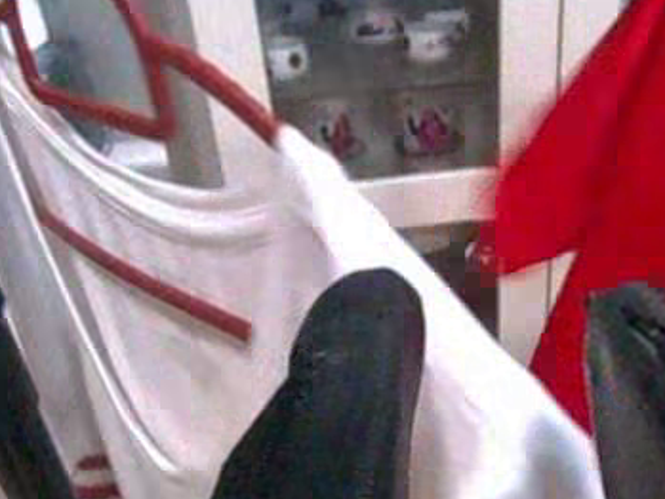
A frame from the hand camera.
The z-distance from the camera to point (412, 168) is 852 mm.
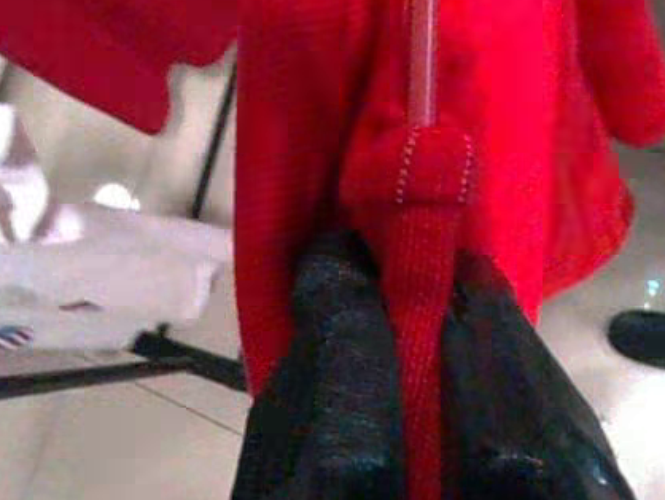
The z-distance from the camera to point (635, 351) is 706 mm.
